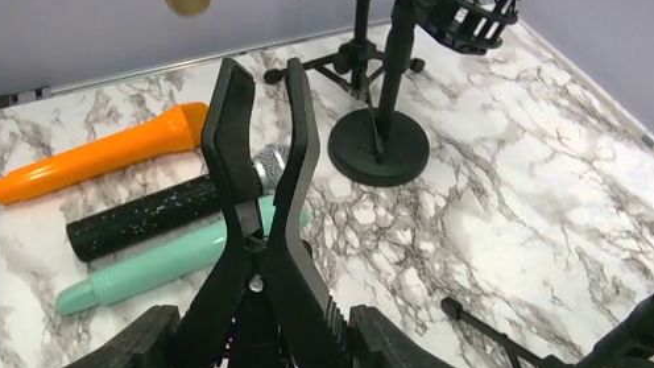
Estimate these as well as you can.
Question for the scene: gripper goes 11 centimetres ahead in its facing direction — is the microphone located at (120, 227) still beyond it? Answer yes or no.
yes
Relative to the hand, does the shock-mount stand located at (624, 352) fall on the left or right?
right
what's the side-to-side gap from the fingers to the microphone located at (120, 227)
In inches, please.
left by 5.7 inches
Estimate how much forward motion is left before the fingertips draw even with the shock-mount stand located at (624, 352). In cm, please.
5.7 centimetres
